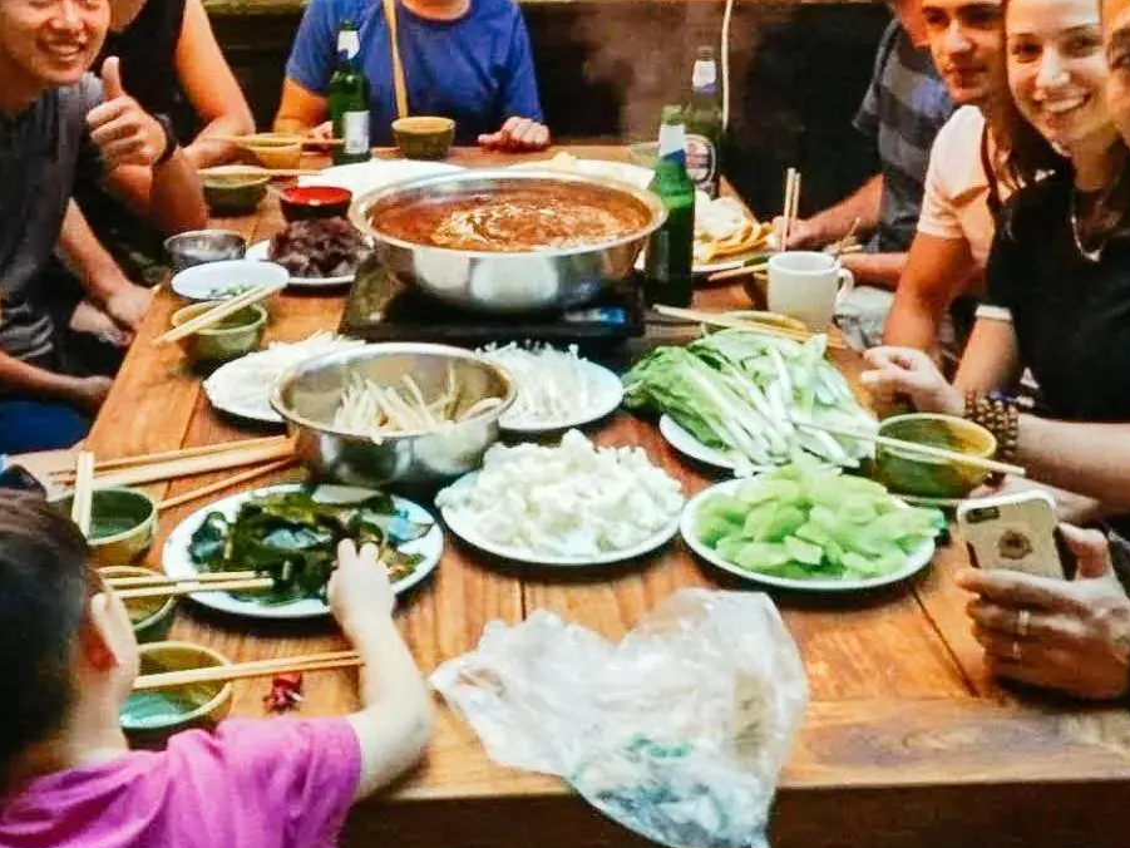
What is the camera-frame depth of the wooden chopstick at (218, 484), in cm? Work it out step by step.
Edges: (158, 509), (294, 457)
Real size parallel to the image plane ≈ 19.1 cm
Size in the image = √((294 − 158)² + (509 − 457)²) = 146 px
Focal length ≈ 1420 px
Depth = focal length × real size ÷ size in the image = 1420 × 19.1 ÷ 146 = 185.8 cm
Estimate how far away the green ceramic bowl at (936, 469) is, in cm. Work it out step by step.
Edges: (870, 457), (994, 457)
Real size parallel to the image plane ≈ 15.9 cm
Size in the image = 994 − 870 = 124 px
Depth = focal length × real size ÷ size in the image = 1420 × 15.9 ÷ 124 = 182.1 cm
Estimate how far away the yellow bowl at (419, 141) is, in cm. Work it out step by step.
Edges: (392, 137), (455, 137)
Real size parallel to the image plane ≈ 15.6 cm
Size in the image = 455 − 392 = 63 px
Depth = focal length × real size ÷ size in the image = 1420 × 15.6 ÷ 63 = 351.6 cm
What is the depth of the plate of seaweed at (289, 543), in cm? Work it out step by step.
Edges: (161, 552), (444, 552)
Real size parallel to the image plane ≈ 33.2 cm
Size in the image = 444 − 161 = 283 px
Depth = focal length × real size ÷ size in the image = 1420 × 33.2 ÷ 283 = 166.6 cm
